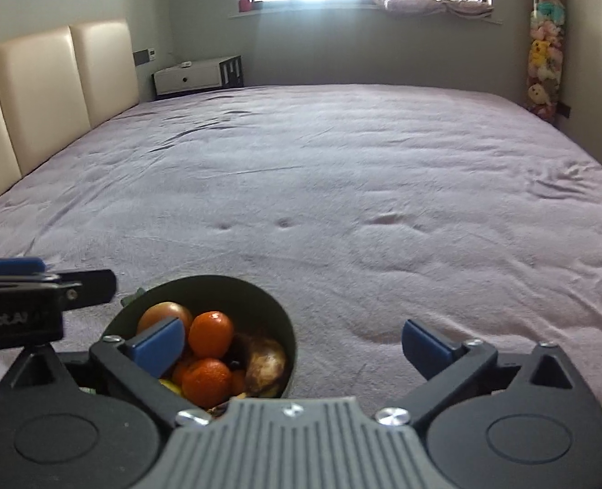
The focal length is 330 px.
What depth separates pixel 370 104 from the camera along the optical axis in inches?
44.92

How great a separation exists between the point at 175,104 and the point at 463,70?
185.4 cm

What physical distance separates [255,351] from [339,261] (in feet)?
0.704

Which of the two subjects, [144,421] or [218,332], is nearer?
[144,421]

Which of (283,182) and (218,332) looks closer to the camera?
(218,332)

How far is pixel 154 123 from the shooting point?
1223 millimetres

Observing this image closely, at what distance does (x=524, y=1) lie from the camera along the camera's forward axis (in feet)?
5.039

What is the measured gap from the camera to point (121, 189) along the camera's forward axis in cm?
74.0

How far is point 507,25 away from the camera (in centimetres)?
167.8

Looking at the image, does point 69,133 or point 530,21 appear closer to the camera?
point 69,133

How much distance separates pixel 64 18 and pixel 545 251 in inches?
76.21

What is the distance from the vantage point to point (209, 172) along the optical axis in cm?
76.3

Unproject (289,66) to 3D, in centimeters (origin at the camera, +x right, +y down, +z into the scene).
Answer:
(-7.2, -120.6, 209.5)

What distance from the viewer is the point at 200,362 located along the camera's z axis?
0.931 ft

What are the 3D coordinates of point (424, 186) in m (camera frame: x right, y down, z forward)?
(0.243, -0.113, 0.632)

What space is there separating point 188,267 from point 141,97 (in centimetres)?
181.3

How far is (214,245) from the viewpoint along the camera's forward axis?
20.86 inches

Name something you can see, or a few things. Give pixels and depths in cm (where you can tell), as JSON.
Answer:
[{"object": "apple", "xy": [163, 313]}, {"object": "browned banana", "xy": [265, 363], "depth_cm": 27.1}, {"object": "cream padded headboard", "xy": [36, 89], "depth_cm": 90.7}, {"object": "dark round bowl", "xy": [272, 302], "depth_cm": 31.5}, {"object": "lilac sheet", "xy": [345, 188], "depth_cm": 64.2}]
